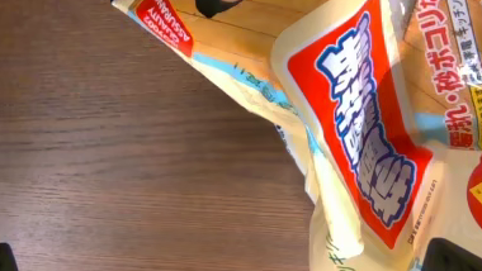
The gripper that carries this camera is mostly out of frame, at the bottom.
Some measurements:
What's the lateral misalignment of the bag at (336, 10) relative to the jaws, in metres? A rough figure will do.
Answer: 0.03 m right.
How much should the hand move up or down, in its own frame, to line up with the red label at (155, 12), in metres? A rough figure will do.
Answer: It's 0.04 m up in the gripper's frame.
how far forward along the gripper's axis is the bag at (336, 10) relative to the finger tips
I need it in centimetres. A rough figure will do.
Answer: Something like 5 cm.
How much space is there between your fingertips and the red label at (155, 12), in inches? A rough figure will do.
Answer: 4 in from the fingertips.
